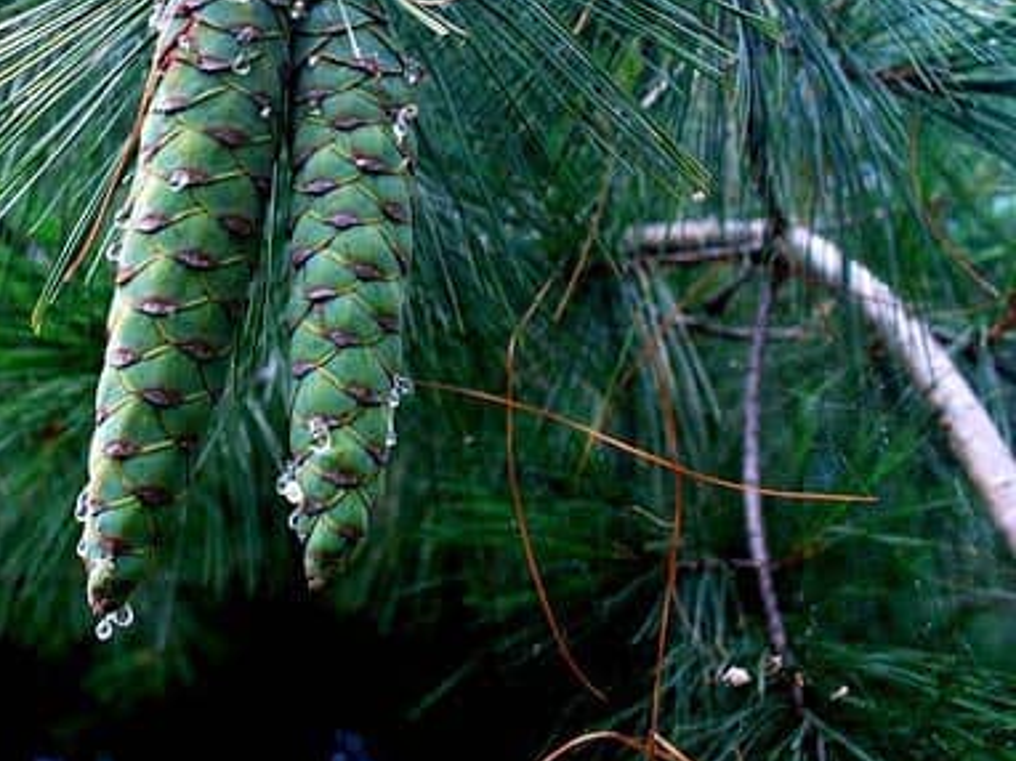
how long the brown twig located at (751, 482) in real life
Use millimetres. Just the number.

119

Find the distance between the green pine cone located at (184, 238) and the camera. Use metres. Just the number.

0.479

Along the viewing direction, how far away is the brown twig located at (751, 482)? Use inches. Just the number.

27.2

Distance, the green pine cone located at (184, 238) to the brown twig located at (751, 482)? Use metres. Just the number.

0.270

